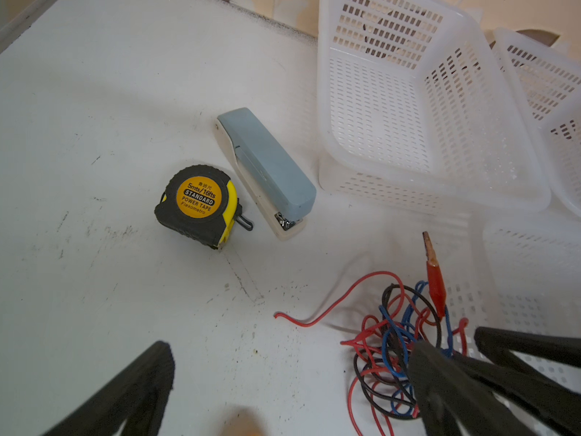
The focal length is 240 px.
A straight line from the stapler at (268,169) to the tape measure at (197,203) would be 7.4 centimetres long.
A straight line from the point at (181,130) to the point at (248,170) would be 10.5 centimetres long.
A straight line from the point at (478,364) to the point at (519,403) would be 2.1 centimetres long.
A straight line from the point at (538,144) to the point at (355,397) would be 33.7 centimetres long.
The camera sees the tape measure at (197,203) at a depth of 23.2 centimetres.
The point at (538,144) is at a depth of 28.4 centimetres.
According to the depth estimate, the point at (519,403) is 11.0 centimetres from the camera.
